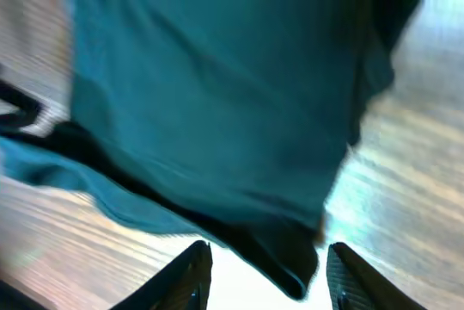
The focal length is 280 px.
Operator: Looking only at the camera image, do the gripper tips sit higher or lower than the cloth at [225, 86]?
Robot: lower
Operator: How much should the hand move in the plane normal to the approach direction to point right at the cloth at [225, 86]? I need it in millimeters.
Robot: 23 millimeters left / 42 millimeters up
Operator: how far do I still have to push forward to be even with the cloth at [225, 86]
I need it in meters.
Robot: 0.079 meters
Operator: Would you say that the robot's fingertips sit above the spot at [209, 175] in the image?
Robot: no
